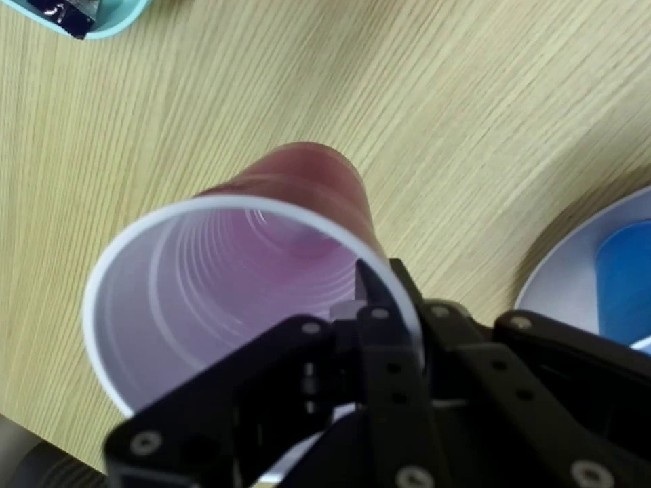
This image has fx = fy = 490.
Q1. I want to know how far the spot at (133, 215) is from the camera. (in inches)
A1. 16.2 in

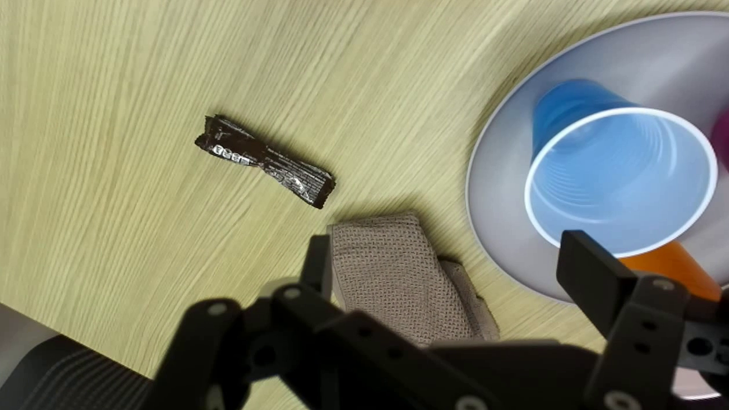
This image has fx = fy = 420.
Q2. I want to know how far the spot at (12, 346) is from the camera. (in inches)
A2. 56.9 in

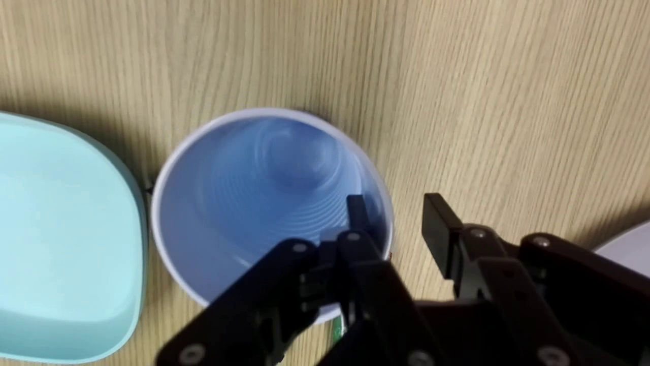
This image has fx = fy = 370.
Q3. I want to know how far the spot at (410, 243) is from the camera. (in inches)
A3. 10.8 in

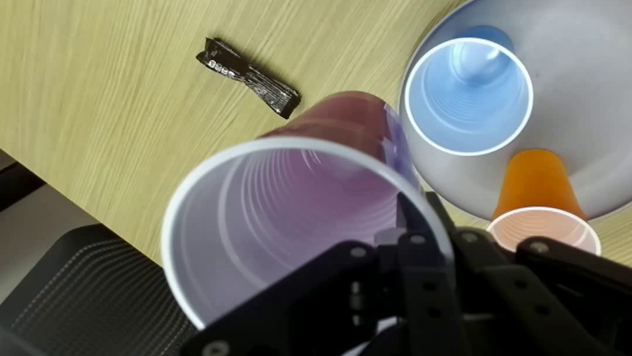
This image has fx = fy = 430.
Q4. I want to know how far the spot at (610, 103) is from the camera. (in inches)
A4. 15.0 in

